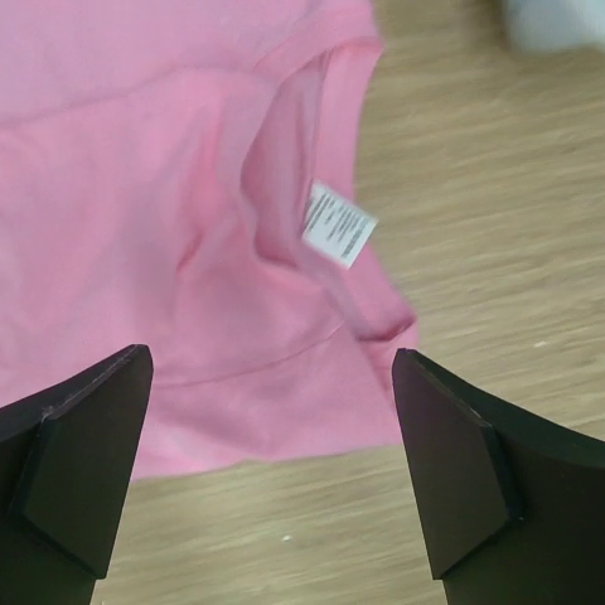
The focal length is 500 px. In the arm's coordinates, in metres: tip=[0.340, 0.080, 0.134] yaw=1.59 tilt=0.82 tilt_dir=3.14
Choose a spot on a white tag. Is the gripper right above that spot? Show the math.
White tag: pixel (339, 227)
Spot straight below the gripper: (266, 323)
Offset right in the picture ≈ 0.039 m
Offset up in the picture ≈ 0.052 m
Picture right, in the arm's axes = (cos(yaw), sin(yaw)) = (cos(1.59), sin(1.59)) = (-0.019, 1.000)
Picture up, in the arm's axes = (-sin(yaw), cos(yaw)) = (-1.000, -0.019)
Move = offset right × picture right + offset up × picture up = 0.039 × (-0.019, 1.000) + 0.052 × (-1.000, -0.019) = (-0.053, 0.038) m
New position = tip + move = (0.340, 0.080) + (-0.053, 0.038) = (0.287, 0.118) m
Length of the move = √((-0.053)² + 0.038²) = 0.065 m
Lined up (within 0.02 m)? 0.065 ≥ 0.02, so no
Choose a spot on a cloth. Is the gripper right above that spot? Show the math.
Cloth: pixel (97, 167)
Spot straight below the gripper: (266, 323)
Offset right in the picture ≈ -0.091 m
Offset up in the picture ≈ 0.083 m
Picture right, in the arm's axes = (cos(yaw), sin(yaw)) = (cos(1.59), sin(1.59)) = (-0.019, 1.000)
Picture up, in the arm's axes = (-sin(yaw), cos(yaw)) = (-1.000, -0.019)
Move = offset right × picture right + offset up × picture up = -0.091 × (-0.019, 1.000) + 0.083 × (-1.000, -0.019) = (-0.081, -0.093) m
New position = tip + move = (0.340, 0.080) + (-0.081, -0.093) = (0.259, -0.013) m
Length of the move = √((-0.081)² + (-0.093)²) = 0.123 m
Lined up (within 0.02 m)? 0.123 ≥ 0.02, so no
